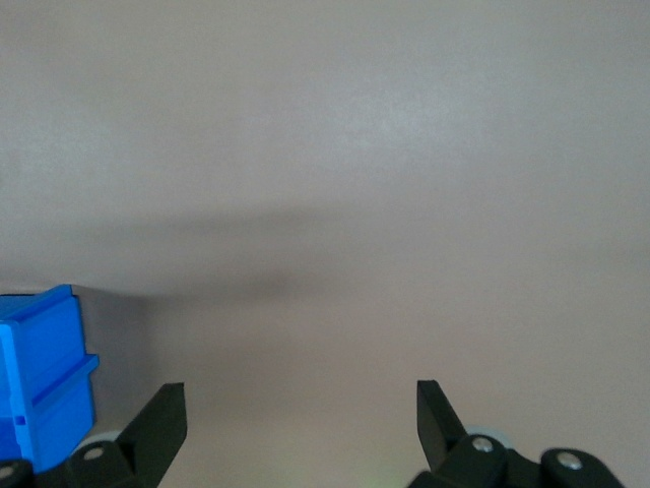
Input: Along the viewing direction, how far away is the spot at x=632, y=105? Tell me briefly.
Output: 20.6 inches.
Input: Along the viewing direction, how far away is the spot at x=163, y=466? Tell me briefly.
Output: 5.0 inches.
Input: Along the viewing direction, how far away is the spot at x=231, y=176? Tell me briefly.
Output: 21.8 inches.
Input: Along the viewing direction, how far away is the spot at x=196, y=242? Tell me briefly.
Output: 22.6 inches.
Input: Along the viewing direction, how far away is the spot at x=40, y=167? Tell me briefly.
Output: 21.8 inches.
